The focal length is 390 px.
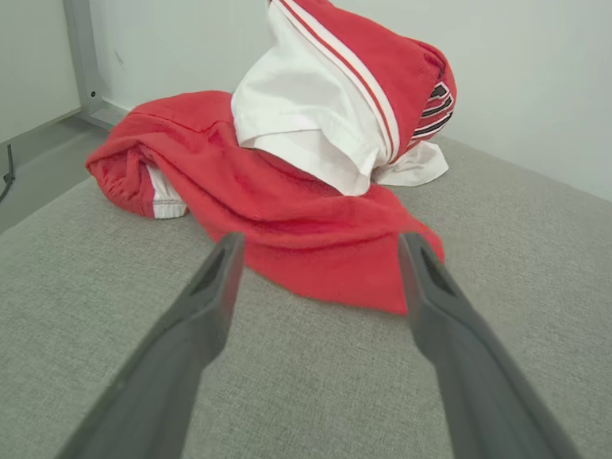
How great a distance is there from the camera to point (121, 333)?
0.21 metres

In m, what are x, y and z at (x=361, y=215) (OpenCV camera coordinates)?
(0.034, -0.009, 0.238)

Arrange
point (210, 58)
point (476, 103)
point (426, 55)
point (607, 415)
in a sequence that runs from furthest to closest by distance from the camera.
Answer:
point (210, 58) > point (476, 103) > point (426, 55) > point (607, 415)

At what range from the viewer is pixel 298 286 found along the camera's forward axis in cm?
24.1

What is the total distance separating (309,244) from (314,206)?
0.96 inches

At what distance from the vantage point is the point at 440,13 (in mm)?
530

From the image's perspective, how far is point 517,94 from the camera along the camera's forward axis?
1.825ft

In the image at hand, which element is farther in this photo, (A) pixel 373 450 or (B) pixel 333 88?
(B) pixel 333 88

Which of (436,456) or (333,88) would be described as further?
(333,88)

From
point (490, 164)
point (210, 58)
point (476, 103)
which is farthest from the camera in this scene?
point (210, 58)

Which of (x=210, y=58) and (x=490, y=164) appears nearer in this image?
(x=490, y=164)

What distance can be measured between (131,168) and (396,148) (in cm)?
18.7

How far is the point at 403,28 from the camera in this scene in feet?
1.83

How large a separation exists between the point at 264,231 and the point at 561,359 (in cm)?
20.7

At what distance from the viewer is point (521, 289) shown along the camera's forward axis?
0.28m

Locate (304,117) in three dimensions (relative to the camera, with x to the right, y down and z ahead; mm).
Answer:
(-1, -73, 247)

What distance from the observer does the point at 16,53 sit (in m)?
0.64

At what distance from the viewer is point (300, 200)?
0.25m

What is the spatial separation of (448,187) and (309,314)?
0.20 m

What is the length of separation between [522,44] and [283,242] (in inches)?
19.76

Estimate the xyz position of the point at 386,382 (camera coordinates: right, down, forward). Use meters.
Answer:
(0.045, 0.086, 0.223)

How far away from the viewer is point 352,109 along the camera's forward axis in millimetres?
236
